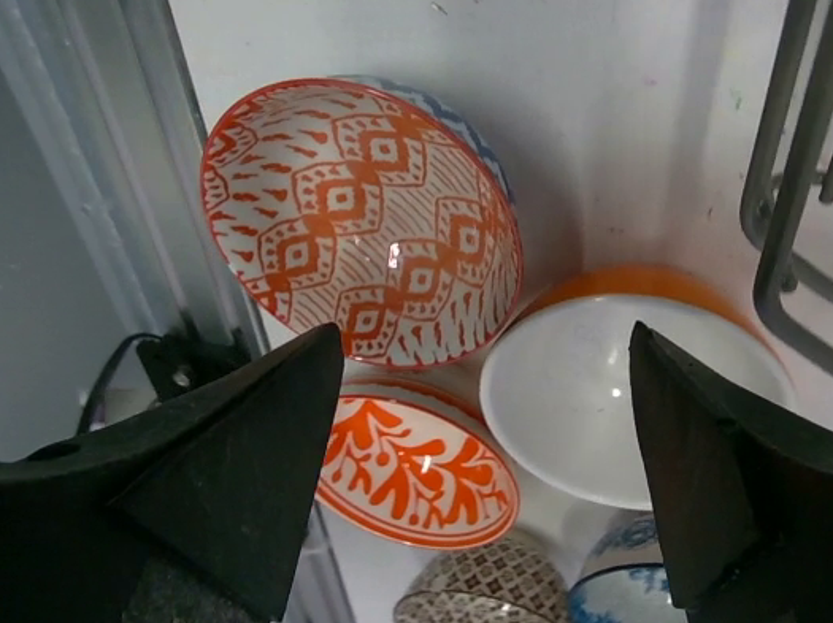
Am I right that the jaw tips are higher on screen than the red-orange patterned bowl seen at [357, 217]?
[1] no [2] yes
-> 1
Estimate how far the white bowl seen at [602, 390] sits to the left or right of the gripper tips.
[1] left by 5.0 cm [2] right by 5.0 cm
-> 2
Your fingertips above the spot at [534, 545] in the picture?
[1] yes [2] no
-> 1
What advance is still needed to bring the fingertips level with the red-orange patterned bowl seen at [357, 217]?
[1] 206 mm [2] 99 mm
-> 2
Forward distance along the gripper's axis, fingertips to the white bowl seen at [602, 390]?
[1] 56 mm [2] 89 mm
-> 1
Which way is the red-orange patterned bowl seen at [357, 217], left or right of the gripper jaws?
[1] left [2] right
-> 1
